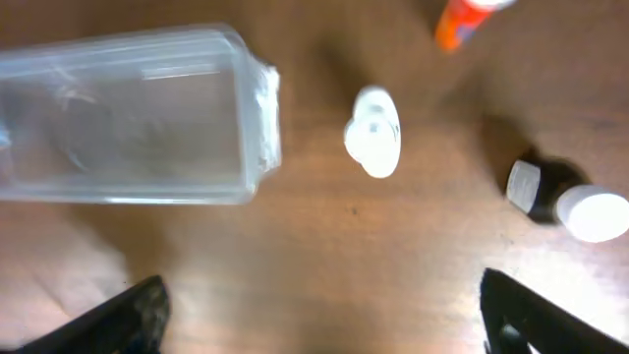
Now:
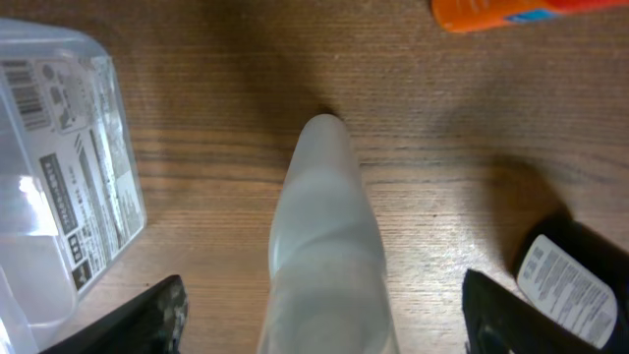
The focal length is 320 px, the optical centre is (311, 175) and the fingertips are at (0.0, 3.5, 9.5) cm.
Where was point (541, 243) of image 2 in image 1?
[514, 164]
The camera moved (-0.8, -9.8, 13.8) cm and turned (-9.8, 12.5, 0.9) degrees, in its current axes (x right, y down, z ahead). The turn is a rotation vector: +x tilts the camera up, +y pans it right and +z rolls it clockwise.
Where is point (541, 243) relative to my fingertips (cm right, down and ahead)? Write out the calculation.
Match in image 1: (514, 164)
Lens distortion: small
Corrected for the turn = (514, 164) rotated by (9.8, -12.5, -0.9) degrees = (429, 110)
Disparity in y = 110 - 243 = -133 px
Pixels from centre = 110 - 175 = -65 px
Depth = (focal length * move down - pixels from centre * move ahead) / disparity = (320 * (-9.8) - (-65) * 13.8) / (-133) = (-3136 - (-897)) / (-133) = -2239 / (-133) = 16.8 cm
Right of the camera = (x - centre x) * depth / focal length = (541 - 311) * 16.8 / 320 = 12.1 cm
Down from the camera = (y - centre y) * depth / focal length = (243 - 175) * 16.8 / 320 = 3.6 cm
From the fingertips = (right, down, depth) - fingertips = (12.1, 3.6, 16.8) - (0.0, 3.5, 9.5) = (12.1, 0.1, 7.3) cm
Is that point where the fingertips would close? no
